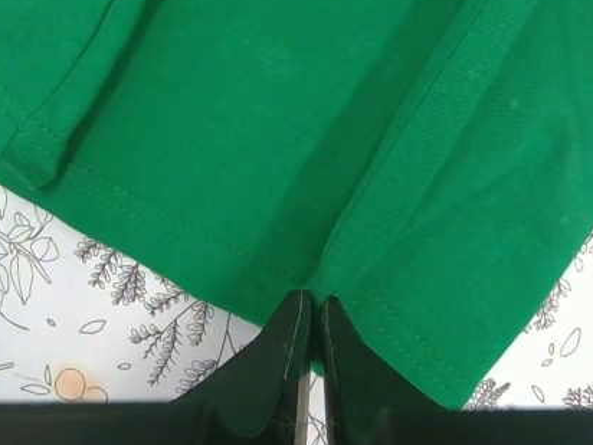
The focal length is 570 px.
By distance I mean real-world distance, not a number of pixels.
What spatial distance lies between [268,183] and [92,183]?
0.06 metres

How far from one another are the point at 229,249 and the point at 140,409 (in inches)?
6.02

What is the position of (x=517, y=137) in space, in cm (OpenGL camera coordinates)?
(6.7, 2.6, -16.8)

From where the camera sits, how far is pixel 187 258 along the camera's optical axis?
0.613 feet

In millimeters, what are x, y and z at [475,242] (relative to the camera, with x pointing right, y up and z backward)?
(56, -6, -173)

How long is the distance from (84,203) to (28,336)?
0.178 ft

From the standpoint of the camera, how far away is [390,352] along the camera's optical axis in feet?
0.60

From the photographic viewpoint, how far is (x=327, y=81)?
0.577 ft

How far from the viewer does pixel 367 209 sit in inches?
6.38

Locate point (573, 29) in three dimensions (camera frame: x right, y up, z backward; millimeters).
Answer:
(82, 57, -164)

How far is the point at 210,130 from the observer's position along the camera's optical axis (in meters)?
0.18

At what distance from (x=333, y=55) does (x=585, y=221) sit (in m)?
0.09

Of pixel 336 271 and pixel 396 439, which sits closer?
pixel 396 439

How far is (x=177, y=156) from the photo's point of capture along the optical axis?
0.18m

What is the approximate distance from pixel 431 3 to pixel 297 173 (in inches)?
2.58

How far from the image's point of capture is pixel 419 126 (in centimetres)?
16.2

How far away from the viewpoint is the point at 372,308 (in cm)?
18.0

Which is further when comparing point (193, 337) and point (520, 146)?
point (193, 337)

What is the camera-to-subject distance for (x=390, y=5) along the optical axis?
0.17m

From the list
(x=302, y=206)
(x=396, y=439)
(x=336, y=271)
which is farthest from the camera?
(x=302, y=206)

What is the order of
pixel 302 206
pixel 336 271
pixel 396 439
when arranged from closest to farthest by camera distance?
1. pixel 396 439
2. pixel 336 271
3. pixel 302 206

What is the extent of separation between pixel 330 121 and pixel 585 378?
12.2cm
